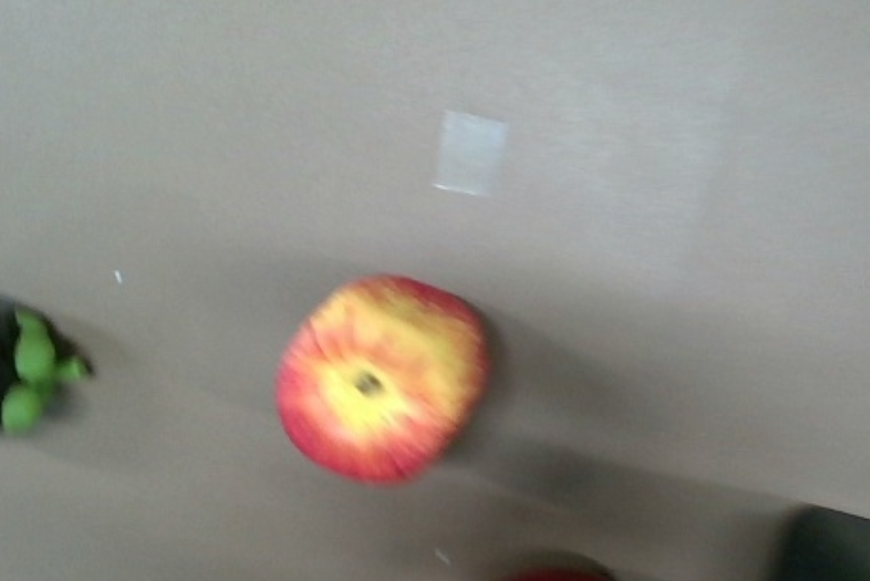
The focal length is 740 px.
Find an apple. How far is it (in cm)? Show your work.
Position in the image: (386, 364)
Opposite edges: (334, 470), (427, 284)
Size in pixels = sqrt((427 - 334)^2 + (470 - 284)^2) = 208 px
Real size: about 7.2 cm
Distance from the camera = focal length * real size / size in pixels = 740 * 7.2 / 208 = 25.6 cm
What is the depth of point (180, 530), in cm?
32.0
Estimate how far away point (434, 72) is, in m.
0.283
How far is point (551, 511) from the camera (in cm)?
30.7
